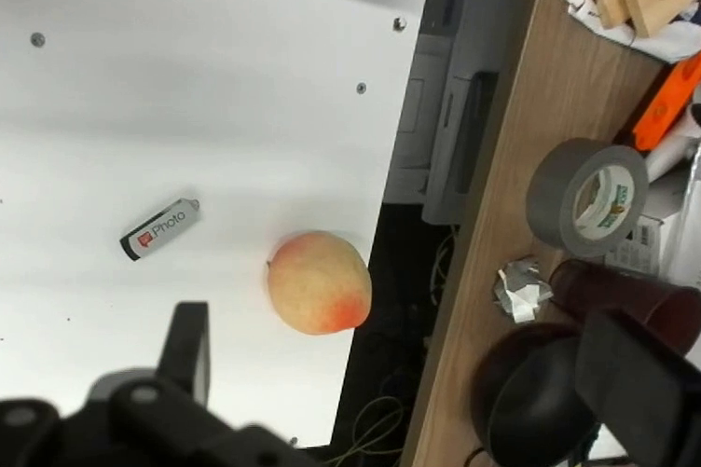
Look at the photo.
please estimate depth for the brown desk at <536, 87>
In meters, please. 0.654 meters.
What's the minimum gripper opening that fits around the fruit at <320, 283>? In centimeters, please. 7.3 centimeters.
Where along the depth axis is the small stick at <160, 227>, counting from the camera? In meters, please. 0.463 meters.
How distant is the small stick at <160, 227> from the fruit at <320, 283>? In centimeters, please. 11.5 centimeters.
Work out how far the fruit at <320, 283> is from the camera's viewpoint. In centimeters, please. 46.7 centimeters.
